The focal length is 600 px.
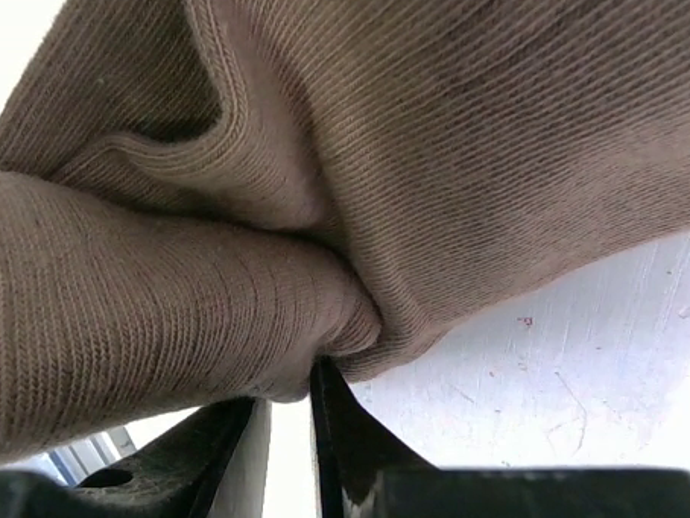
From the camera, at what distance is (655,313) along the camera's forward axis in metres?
0.098

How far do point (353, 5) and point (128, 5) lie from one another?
25 millimetres

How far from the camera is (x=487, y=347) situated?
0.120 meters

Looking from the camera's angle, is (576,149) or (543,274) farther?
(543,274)

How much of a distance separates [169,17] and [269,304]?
0.043m

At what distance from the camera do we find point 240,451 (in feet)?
0.302

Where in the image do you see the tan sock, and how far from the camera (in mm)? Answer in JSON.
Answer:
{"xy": [421, 111], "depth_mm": 79}

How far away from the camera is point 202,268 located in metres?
0.084

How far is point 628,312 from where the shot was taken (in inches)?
3.95

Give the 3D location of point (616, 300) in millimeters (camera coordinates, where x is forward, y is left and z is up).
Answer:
(100, -44, -7)

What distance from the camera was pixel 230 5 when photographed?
0.218 ft

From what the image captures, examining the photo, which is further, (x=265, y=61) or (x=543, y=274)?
(x=543, y=274)

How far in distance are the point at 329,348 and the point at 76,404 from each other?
5.8cm

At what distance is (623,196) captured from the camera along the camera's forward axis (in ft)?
0.283

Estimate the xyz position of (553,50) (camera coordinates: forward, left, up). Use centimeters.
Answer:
(7.0, -2.3, 2.3)

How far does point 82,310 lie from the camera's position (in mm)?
68

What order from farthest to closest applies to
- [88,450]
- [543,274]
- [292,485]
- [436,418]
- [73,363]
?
1. [88,450]
2. [292,485]
3. [436,418]
4. [543,274]
5. [73,363]

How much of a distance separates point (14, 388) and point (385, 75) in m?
0.056
